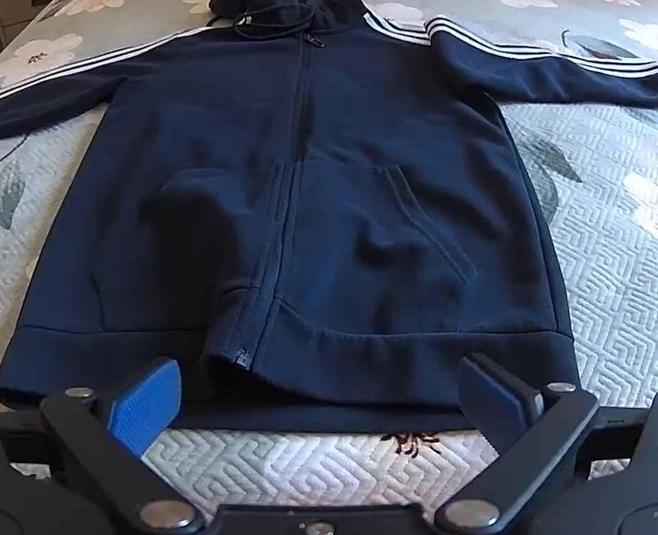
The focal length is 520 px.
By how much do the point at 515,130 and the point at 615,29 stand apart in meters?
0.559

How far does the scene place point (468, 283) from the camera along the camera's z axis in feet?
1.369

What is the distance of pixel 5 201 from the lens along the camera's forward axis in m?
0.499

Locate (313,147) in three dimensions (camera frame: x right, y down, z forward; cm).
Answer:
(-1.7, -12.8, 54.8)

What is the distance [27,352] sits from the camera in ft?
1.212

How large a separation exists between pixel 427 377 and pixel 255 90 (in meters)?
0.443

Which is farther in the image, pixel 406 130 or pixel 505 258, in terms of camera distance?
pixel 406 130

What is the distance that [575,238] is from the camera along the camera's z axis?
1.527ft

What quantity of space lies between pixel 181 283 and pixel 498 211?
0.295 metres

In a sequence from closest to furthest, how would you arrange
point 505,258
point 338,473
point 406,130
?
1. point 338,473
2. point 505,258
3. point 406,130

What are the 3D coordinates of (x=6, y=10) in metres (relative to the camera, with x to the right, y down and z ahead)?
(-1.263, -0.985, 1.565)

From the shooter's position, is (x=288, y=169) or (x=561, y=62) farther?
(x=561, y=62)

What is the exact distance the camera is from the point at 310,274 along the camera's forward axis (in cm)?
41.1

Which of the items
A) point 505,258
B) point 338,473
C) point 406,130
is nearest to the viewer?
point 338,473

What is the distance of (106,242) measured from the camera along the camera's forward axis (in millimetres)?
459

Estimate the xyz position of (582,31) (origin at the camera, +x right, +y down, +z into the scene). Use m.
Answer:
(0.491, -0.448, 0.842)

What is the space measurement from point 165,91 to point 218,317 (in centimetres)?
41.3

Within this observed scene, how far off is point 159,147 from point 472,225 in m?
0.347

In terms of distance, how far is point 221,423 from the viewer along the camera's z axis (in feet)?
1.125

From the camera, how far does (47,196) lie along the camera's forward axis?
0.503 meters

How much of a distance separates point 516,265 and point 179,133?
1.291ft

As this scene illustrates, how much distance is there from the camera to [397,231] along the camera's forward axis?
0.458 meters
